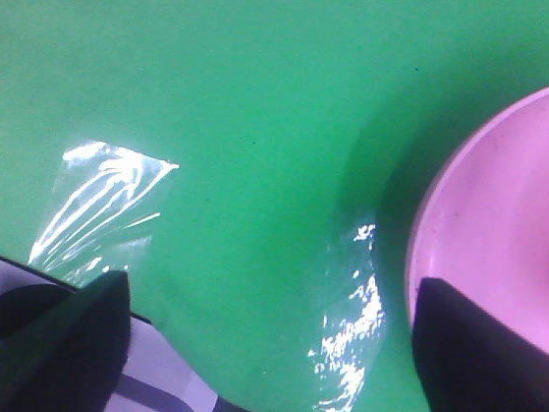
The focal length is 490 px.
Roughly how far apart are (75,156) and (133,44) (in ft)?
0.203

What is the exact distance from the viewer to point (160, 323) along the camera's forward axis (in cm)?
25.3

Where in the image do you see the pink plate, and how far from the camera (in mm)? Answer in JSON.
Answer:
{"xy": [482, 249], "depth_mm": 251}

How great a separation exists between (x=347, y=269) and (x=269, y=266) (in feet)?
0.130

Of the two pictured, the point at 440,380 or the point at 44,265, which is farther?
the point at 44,265

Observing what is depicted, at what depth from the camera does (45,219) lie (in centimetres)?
24.6

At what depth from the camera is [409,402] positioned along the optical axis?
0.260m

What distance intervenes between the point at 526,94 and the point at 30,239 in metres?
0.257

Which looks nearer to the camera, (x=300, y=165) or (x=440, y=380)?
(x=440, y=380)

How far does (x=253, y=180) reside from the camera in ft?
0.810

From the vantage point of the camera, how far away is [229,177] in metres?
0.246

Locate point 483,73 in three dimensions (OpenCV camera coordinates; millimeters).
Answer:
(105, -67, 245)

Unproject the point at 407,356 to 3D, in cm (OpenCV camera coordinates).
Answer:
(6.8, 7.7, 25.8)

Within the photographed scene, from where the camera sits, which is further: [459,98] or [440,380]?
[459,98]

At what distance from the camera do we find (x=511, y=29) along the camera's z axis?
0.243m

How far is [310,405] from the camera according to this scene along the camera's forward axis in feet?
0.850

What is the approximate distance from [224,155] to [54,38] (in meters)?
0.099

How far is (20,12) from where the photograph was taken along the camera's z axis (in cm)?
23.5
